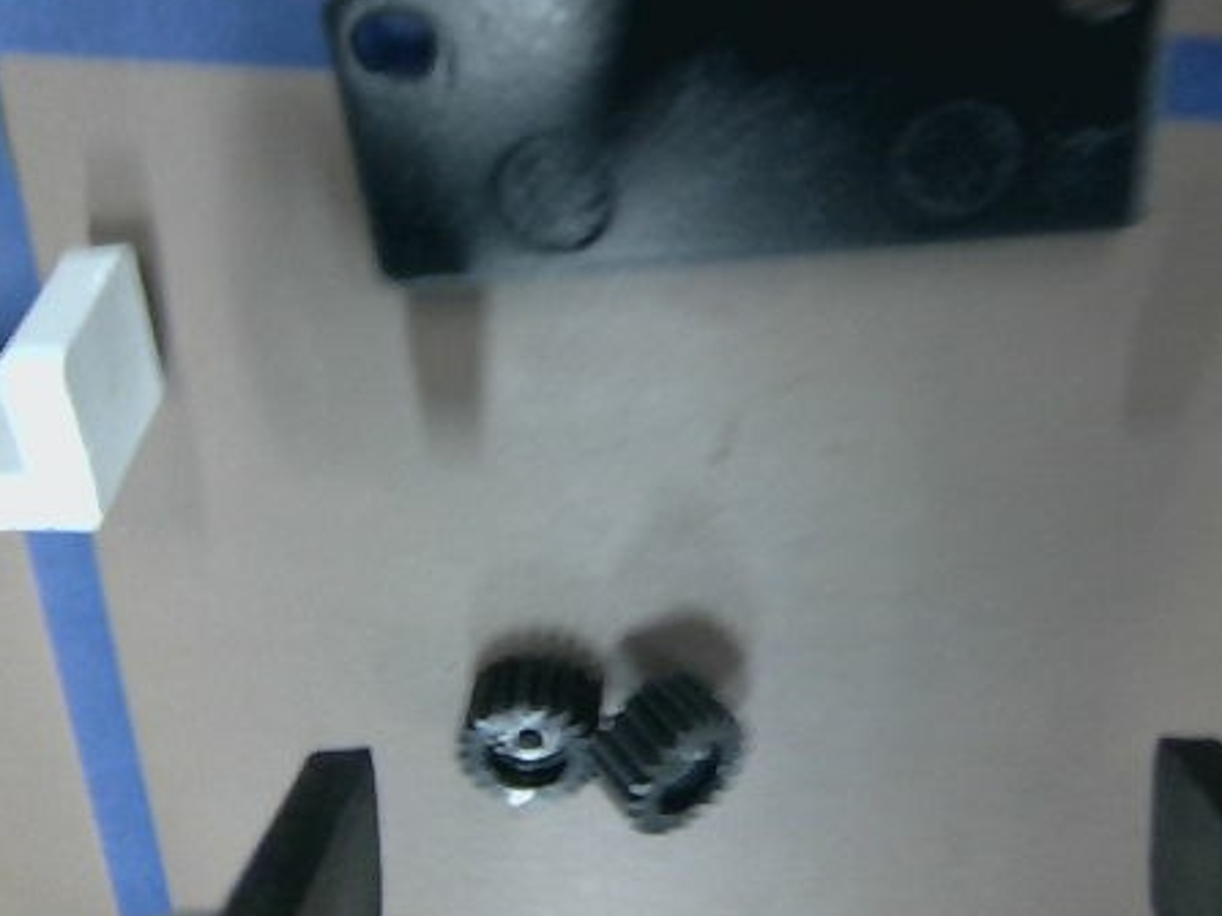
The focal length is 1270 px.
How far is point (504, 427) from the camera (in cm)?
17.3
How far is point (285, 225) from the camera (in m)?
0.159
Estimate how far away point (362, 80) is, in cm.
13.9
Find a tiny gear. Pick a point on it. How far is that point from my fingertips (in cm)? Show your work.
Where the fingertips would meet: at (756, 771), depth ≈ 16.0 cm
Tiny gear: at (665, 750), depth ≈ 18.4 cm
Forward = object depth - fingertip depth = 18.4 - 16.0 = 2.4 cm
Right of the fingertips ≈ -1.1 cm
Down from the fingertips ≈ 0.5 cm
Total distance = sqrt(forward^2 + right^2 + down^2) = sqrt(2.4^2 + (-1.1)^2 + 0.5^2) = 2.7 cm
